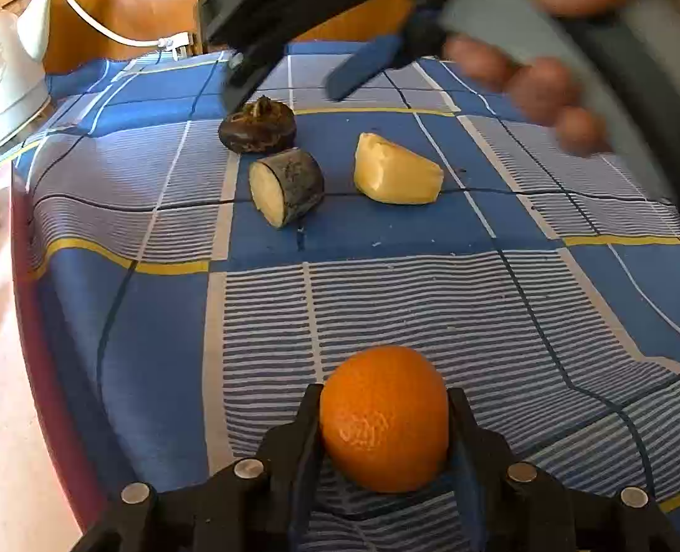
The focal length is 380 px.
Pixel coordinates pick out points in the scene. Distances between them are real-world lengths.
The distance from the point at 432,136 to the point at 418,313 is 6 inches.
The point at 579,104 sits 3 inches from the camera.
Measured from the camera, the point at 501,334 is 6 inches away.
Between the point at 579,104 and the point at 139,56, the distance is 21 inches.
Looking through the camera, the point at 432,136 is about 10 inches away.
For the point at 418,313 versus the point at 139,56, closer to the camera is the point at 418,313.
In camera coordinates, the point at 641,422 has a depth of 4 inches.
